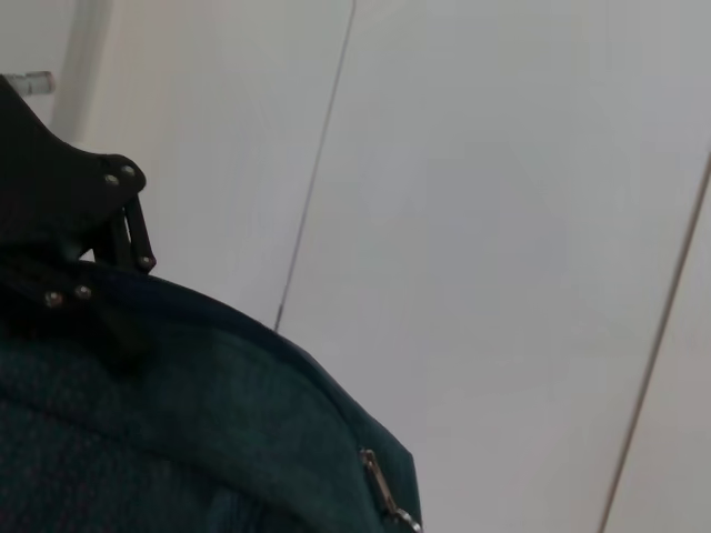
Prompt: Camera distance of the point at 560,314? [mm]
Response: 415 mm.

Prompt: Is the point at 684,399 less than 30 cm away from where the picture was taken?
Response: Nope.

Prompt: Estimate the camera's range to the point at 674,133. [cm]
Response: 37.4 cm.

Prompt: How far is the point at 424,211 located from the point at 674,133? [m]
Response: 0.178 m.

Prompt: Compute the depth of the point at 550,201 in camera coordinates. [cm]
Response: 42.4 cm.

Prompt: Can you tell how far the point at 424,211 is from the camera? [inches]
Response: 19.5 in.

